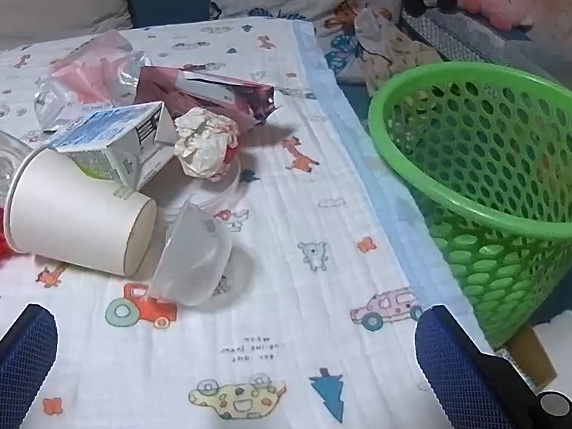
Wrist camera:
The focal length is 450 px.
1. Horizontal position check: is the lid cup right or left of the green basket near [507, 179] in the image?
left
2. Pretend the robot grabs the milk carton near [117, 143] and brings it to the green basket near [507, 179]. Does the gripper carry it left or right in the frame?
right
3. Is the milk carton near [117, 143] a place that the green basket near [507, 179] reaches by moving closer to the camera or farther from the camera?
closer
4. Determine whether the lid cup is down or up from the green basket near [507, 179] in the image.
down
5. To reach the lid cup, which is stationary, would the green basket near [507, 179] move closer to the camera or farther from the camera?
closer
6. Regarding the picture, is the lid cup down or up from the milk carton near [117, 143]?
down
